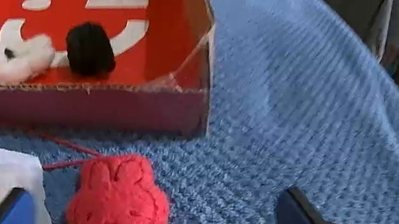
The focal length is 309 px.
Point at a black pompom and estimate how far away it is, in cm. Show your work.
Pixel: (90, 50)
Opposite edges: (66, 54), (111, 47)
Size in pixels = √((111 − 66)² + (54 − 47)²) = 46 px
Physical size ≈ 2.9 cm
Distance from the camera = focal length × physical size ÷ size in pixels = 309 × 2.9 ÷ 46 = 19.5 cm
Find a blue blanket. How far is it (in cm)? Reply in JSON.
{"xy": [294, 107], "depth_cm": 19.1}
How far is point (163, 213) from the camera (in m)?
0.113
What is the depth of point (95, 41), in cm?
18.4
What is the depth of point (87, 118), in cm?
15.3
